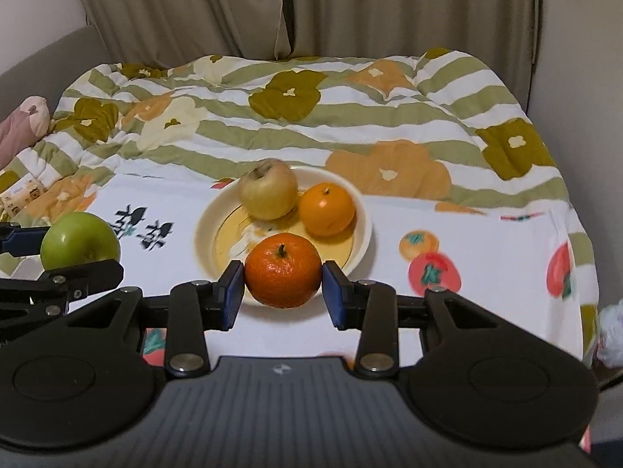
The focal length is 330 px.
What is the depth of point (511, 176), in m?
0.599
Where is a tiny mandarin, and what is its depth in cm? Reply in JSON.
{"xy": [327, 207], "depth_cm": 34.0}
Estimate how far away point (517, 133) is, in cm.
67.1
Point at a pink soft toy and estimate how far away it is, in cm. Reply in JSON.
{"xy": [25, 126], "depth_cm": 91.1}
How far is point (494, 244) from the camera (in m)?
0.313
